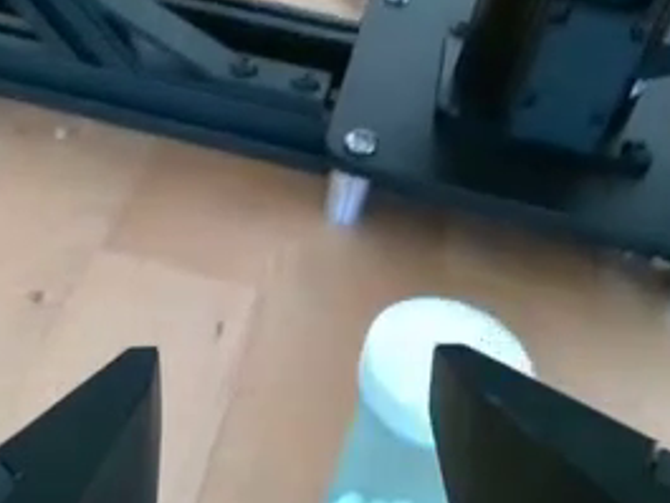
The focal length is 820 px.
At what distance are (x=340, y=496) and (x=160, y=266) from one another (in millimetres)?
91

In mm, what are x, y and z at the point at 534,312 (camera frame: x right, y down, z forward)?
(54, 17, 235)

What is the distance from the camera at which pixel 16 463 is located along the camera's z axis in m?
0.067

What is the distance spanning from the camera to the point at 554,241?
0.260m

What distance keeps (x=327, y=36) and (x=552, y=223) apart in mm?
110

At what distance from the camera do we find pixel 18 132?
251mm

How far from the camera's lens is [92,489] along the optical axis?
0.214ft

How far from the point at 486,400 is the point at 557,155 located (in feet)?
0.553

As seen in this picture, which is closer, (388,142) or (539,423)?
(539,423)

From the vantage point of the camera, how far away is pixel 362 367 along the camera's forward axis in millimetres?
129

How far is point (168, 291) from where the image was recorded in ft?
0.695

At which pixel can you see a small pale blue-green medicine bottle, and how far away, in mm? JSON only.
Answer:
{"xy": [385, 478], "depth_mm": 137}

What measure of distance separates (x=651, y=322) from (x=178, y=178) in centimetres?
14.3

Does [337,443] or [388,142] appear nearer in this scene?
[337,443]

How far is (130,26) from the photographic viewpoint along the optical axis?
0.244 m

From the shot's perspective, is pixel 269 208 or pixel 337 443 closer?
pixel 337 443

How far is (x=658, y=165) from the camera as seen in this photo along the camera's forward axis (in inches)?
10.01

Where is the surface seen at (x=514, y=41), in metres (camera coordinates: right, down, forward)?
(0.049, -0.059, 0.235)
